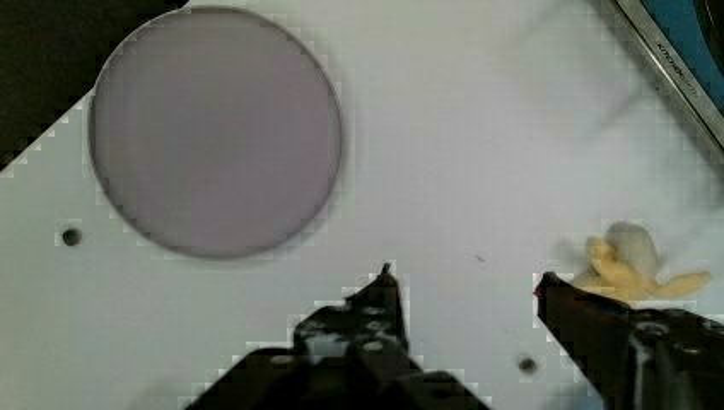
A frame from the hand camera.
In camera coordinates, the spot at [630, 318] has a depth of thirteen centimetres.
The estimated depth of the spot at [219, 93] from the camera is forty-eight centimetres.
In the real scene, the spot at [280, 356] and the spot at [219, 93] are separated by forty-one centimetres, point to point.
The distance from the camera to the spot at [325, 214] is fifty-two centimetres.
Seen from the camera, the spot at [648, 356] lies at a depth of twelve centimetres.
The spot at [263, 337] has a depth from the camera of fifty-two centimetres.
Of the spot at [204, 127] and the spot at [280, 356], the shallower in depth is the spot at [280, 356].
